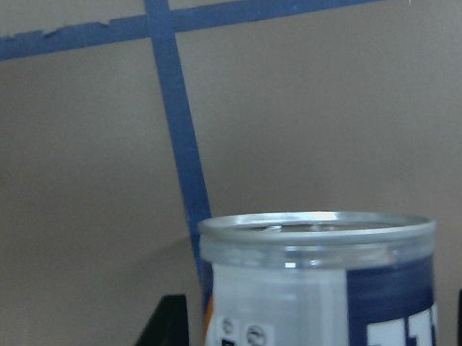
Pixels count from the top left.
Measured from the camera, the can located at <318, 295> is 0.138 m away.
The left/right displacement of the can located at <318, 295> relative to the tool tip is 0.002 m to the left.
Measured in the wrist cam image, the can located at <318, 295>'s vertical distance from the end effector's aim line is 0.012 m up.
